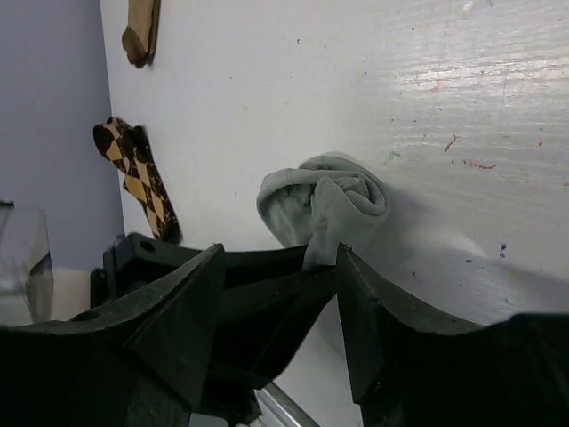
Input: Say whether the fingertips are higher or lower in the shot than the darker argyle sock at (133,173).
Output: lower
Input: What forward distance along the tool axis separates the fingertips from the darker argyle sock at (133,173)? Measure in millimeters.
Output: about 278 mm
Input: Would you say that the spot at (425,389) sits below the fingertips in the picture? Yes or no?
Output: yes
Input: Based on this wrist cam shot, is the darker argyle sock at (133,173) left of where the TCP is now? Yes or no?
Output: yes
